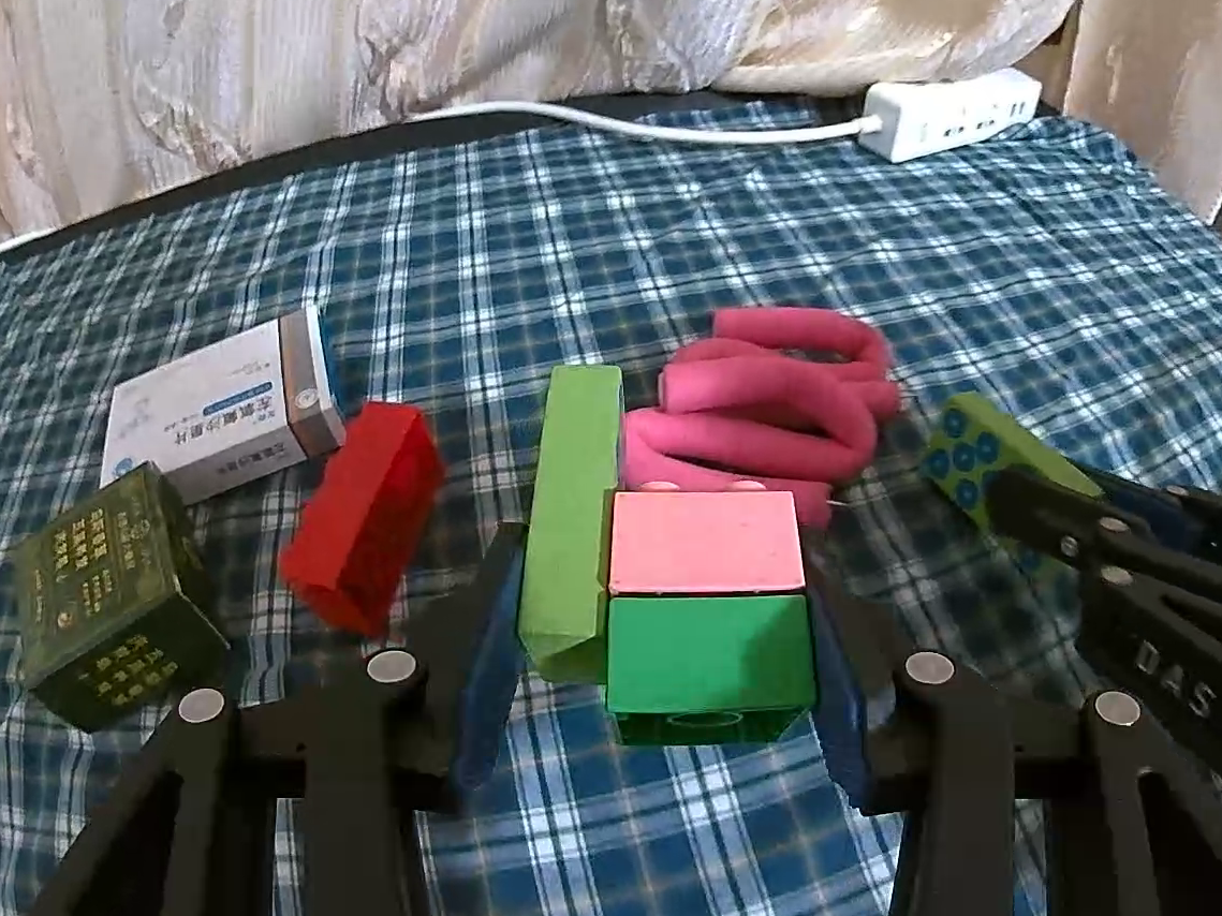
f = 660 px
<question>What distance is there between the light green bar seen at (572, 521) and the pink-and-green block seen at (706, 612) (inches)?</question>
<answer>1.1 inches</answer>
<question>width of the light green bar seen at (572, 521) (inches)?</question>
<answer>0.5 inches</answer>
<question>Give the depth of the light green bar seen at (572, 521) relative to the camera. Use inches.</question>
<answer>4.3 inches</answer>
